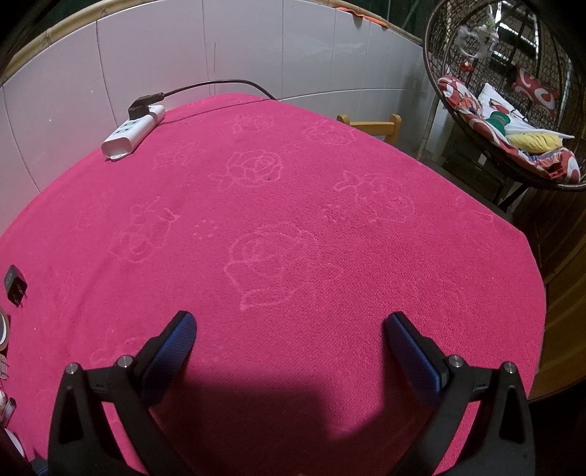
Could you work out the distance between point [368, 390] and point [345, 194]?
[A] 13.6 cm
[B] 29.0 cm
[A]
How far do you reckon point [255, 362] is from point [232, 338] (cm)?
1.7 cm
Tell me the distance from the viewpoint to point [231, 391].
[A] 25.6 cm
[B] 8.9 cm
[C] 15.1 cm
[D] 43.5 cm
[B]
